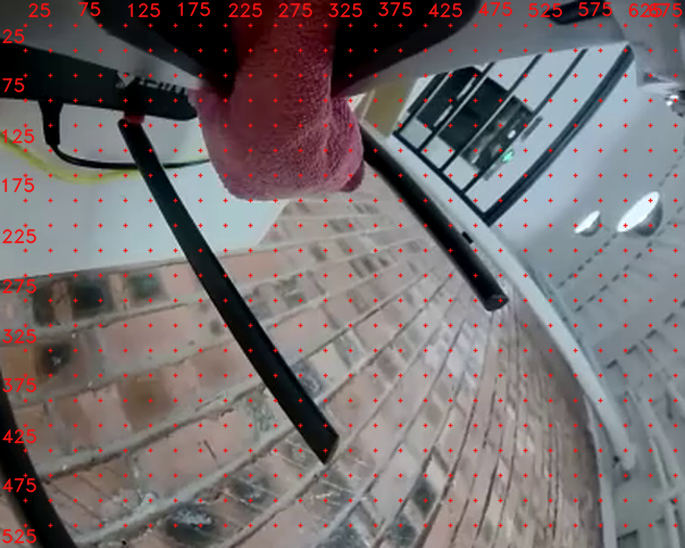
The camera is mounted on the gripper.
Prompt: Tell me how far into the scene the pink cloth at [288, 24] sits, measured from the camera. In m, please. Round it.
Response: The depth is 0.06 meters.

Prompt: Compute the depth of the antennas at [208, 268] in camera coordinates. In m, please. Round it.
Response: It's roughly 0.10 meters from the lens.

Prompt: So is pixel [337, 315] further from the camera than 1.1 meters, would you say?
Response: No

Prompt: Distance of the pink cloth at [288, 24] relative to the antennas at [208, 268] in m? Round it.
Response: About 0.09 meters, straight-line.

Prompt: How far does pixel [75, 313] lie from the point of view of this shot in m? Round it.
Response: It's about 0.19 meters away.

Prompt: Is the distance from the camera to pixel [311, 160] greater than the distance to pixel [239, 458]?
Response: No

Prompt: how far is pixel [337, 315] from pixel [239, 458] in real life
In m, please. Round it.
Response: Best guess: 0.28 meters.

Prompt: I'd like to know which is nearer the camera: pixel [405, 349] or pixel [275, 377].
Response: The closer one is pixel [275, 377].

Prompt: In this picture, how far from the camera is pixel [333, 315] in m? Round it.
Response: I'd estimate 0.47 meters.

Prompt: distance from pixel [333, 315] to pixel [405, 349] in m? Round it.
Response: My estimate is 0.18 meters.

